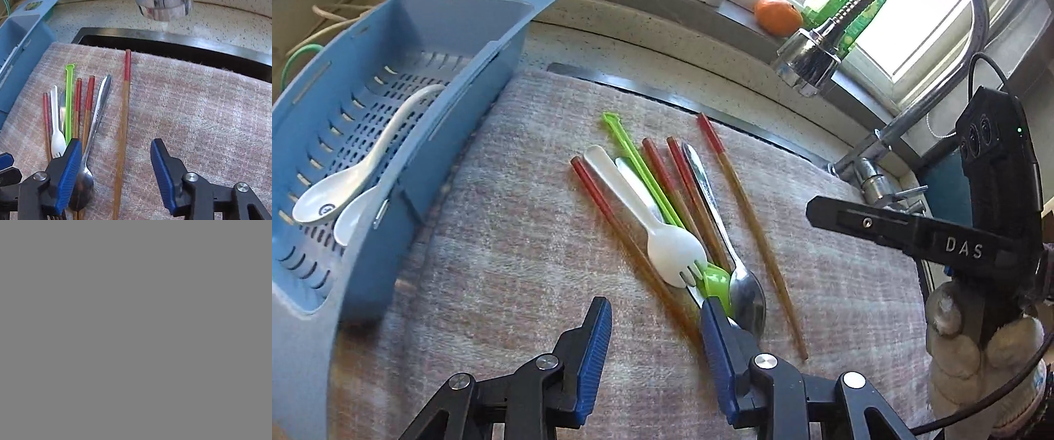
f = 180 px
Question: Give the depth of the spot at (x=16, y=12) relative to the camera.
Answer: 0.299 metres.

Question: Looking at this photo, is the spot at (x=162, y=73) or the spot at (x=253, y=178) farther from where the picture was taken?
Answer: The spot at (x=162, y=73).

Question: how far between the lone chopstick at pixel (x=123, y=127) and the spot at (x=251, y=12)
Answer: 0.295 metres.

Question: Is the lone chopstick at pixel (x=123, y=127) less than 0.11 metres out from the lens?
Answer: Nope.

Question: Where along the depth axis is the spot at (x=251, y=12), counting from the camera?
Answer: 0.232 metres.

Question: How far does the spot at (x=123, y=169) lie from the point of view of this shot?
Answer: 0.169 metres.

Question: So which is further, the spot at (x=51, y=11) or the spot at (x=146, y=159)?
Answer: The spot at (x=51, y=11).

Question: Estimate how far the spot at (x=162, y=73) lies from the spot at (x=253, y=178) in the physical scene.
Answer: 0.147 metres.

